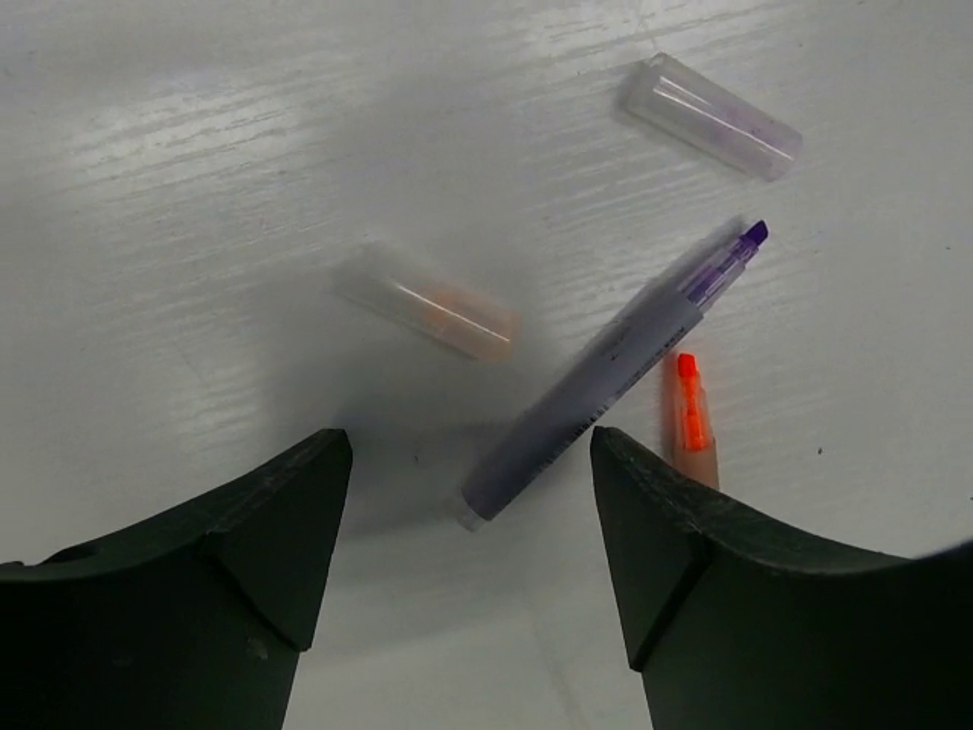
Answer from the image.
### Please indicate whether the orange pen at pixel <690, 426> is to the right or left of the gripper jaws in the image. Return JSON.
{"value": "right"}

### The grey pen at pixel <608, 377> left or right of gripper? Return JSON.
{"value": "right"}

